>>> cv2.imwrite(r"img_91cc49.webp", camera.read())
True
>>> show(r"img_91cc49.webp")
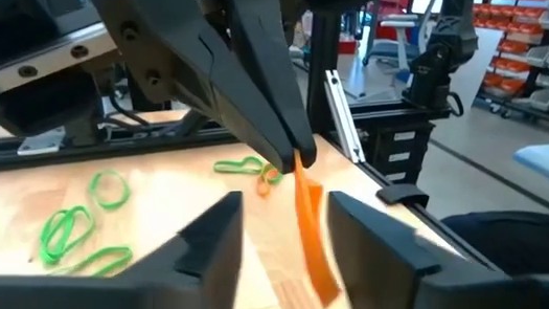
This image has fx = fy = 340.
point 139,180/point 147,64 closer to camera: Point 147,64
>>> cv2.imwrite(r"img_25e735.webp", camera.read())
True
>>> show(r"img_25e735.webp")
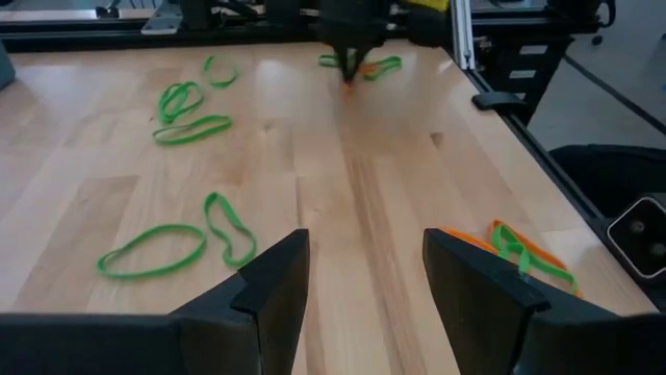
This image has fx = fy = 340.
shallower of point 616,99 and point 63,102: Point 63,102
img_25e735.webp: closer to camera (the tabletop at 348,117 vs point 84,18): The tabletop at 348,117
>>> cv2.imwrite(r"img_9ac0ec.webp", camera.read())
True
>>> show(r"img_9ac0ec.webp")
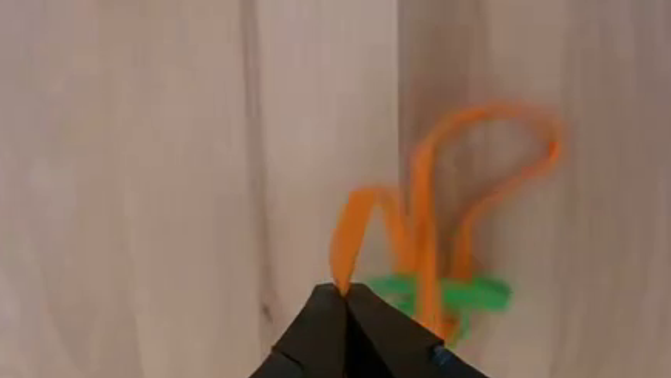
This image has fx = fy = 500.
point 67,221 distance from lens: 17 centimeters
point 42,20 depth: 16 centimeters
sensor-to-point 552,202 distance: 15 centimeters
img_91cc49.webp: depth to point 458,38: 58 centimeters
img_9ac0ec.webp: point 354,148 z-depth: 16 centimeters
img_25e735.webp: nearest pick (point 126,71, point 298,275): Point 298,275
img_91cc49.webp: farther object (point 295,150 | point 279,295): Point 279,295
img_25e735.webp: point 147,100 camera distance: 39 centimeters
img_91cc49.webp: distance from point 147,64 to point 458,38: 60 centimeters
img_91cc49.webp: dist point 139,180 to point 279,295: 24 centimeters
